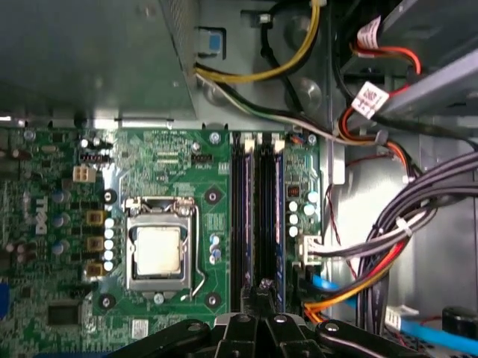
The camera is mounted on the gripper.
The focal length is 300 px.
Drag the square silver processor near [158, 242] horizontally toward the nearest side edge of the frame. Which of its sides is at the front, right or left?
left
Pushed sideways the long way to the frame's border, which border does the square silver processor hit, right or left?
right
